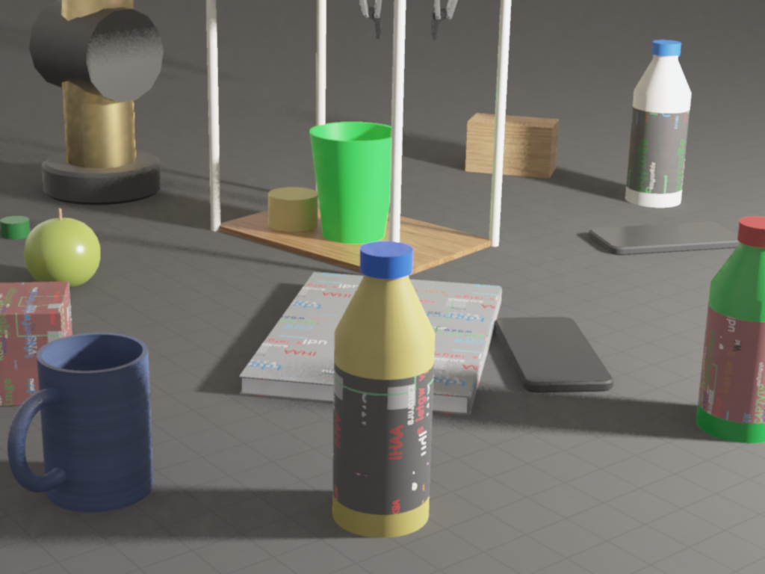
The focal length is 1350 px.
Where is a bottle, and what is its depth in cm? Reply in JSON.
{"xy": [382, 400], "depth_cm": 75.8}
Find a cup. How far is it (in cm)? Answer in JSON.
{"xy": [352, 179], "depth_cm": 128.6}
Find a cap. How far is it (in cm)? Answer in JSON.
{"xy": [15, 227], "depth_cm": 132.1}
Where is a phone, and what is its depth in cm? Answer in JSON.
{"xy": [552, 355], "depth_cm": 104.2}
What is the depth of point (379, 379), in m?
0.754
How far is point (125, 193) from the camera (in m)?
1.452
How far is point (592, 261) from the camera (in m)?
1.296
